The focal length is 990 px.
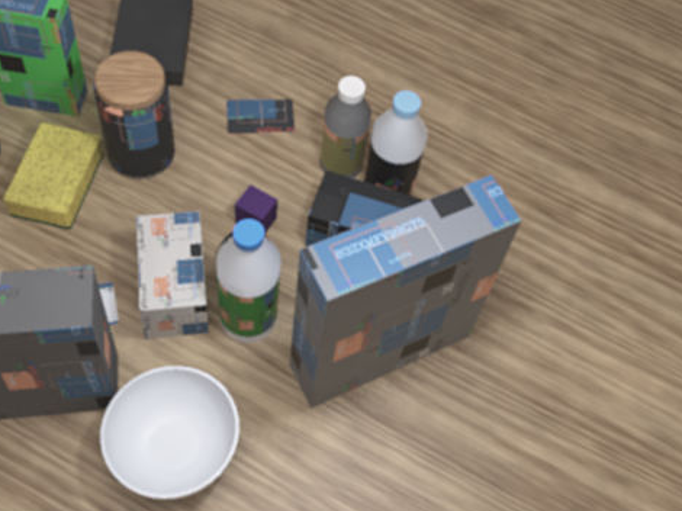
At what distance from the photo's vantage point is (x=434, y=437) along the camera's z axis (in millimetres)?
1100

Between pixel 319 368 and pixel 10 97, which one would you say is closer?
pixel 319 368

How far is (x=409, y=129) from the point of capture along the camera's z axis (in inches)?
43.34

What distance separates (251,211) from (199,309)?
14.7cm

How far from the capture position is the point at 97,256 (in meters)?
1.17

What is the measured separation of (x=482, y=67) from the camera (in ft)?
4.46

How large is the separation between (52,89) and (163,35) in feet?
0.54

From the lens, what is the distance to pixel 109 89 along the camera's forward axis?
3.611 feet

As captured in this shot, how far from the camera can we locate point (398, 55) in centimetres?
135.6

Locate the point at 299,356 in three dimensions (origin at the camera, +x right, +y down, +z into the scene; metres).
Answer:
(-0.043, 0.106, 1.059)

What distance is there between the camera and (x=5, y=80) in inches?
47.99

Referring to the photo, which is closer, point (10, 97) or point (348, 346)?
point (348, 346)

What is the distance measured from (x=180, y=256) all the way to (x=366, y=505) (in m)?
0.33

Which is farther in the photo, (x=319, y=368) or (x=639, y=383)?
(x=639, y=383)

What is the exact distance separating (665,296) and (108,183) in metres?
0.70

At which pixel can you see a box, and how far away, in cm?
(31, 47), 115.4 cm

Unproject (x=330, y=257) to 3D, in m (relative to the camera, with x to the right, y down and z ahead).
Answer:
(-0.010, 0.002, 0.890)

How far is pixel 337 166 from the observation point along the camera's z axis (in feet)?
4.01
